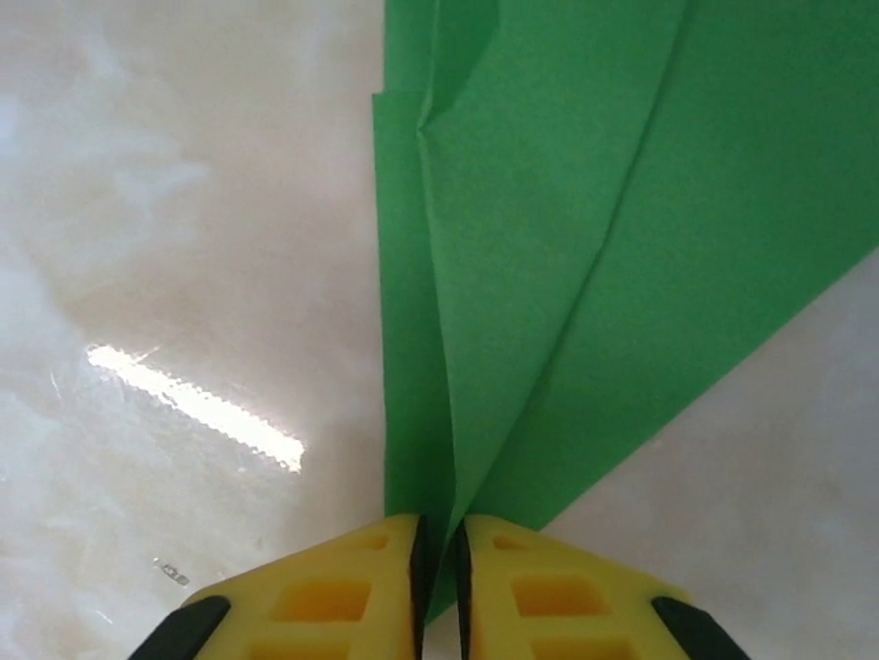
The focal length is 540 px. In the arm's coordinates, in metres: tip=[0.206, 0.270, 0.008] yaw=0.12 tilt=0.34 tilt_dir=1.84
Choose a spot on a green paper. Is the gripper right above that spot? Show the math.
Green paper: at (624, 186)
Spot straight below the gripper: (443, 540)
Gap right in the image ≈ 0.028 m
Gap up in the image ≈ 0.060 m
Image right, in the arm's axes = (cos(yaw), sin(yaw)) = (cos(0.12), sin(0.12)) = (0.993, 0.120)
Image up, in the arm's axes = (-sin(yaw), cos(yaw)) = (-0.120, 0.993)
Move = gap right · image right + gap up · image up = 0.028 · (0.993, 0.120) + 0.060 · (-0.120, 0.993) = (0.021, 0.063) m
Goal = tip + move = (0.206, 0.270) + (0.021, 0.063) = (0.227, 0.333) m
Length of the move = √(0.021² + 0.063²) = 0.066 m
Lined up (within 0.02 m)? 0.066 ≥ 0.02, so no
